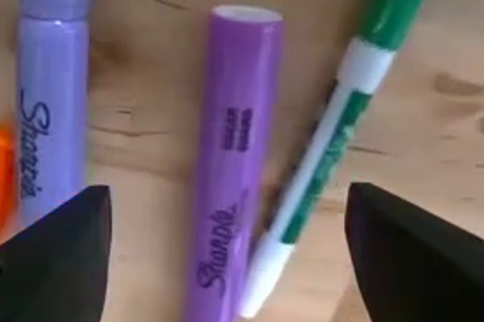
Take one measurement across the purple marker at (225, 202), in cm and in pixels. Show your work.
Real size ≈ 1.6 cm
Endpoints: (196, 199), (257, 206)
Size in pixels = √((257 − 196)² + (206 − 199)²) = 61 px
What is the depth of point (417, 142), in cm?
15.6
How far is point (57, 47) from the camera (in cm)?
12.7
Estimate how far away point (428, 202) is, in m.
0.164
